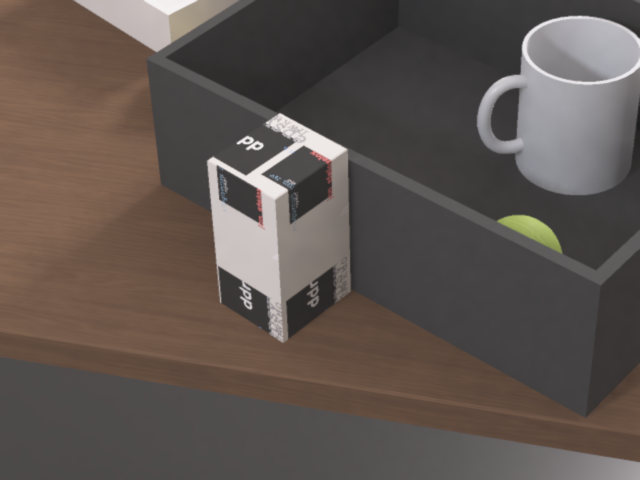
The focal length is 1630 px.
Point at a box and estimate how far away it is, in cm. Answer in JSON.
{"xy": [281, 225], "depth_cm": 108.6}
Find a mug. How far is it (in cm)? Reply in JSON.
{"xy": [569, 115], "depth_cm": 121.7}
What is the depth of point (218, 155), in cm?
110.4
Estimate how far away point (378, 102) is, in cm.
136.4
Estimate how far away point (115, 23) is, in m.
1.47
